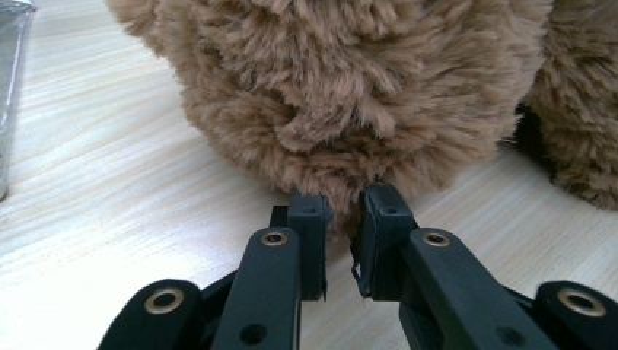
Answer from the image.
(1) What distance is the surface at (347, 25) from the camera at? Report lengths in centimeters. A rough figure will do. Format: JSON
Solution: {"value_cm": 7}
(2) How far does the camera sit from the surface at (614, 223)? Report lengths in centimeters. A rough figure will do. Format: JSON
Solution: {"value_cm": 15}
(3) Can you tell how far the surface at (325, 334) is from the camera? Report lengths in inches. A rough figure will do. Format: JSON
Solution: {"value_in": 4}
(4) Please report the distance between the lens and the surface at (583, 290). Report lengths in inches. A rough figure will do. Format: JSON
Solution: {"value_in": 2}
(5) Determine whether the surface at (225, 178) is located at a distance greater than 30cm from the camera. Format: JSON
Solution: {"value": false}
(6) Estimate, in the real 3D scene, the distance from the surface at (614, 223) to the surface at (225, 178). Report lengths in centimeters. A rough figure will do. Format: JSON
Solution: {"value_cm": 19}
